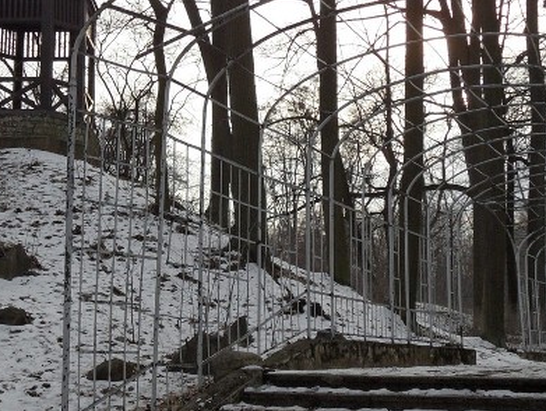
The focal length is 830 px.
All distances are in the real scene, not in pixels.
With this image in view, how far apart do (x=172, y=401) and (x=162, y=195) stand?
1.86 meters

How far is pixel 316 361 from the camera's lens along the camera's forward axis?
25.1ft

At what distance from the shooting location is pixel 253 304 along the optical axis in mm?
11334

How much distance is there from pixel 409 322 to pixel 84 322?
12.7ft

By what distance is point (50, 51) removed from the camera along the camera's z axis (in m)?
16.1

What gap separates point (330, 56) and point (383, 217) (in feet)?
15.5

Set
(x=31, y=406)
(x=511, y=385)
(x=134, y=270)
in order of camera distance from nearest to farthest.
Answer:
(x=511, y=385), (x=31, y=406), (x=134, y=270)

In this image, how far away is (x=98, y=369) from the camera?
847cm

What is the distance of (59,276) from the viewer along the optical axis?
37.0 feet

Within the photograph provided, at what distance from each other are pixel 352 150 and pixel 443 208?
2.97 m

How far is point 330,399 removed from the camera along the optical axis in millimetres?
6277

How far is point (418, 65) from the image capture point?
14.8 meters

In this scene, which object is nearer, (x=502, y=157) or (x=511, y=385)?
(x=511, y=385)

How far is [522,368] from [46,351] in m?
4.98

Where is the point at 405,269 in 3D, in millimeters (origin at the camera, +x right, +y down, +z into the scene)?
(1585, 770, 10062)

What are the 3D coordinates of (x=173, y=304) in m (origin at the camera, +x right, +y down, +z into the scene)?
(-1.34, 1.33, 11.04)

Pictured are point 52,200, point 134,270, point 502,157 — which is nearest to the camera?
point 502,157

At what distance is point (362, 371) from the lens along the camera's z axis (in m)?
7.12

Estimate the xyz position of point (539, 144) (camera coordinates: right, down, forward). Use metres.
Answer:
(5.30, -1.20, 16.96)

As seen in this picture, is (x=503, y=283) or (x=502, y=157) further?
(x=503, y=283)

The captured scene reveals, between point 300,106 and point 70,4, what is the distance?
21.9 ft

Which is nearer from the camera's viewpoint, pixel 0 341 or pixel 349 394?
pixel 349 394

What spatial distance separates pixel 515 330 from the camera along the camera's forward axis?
18710mm
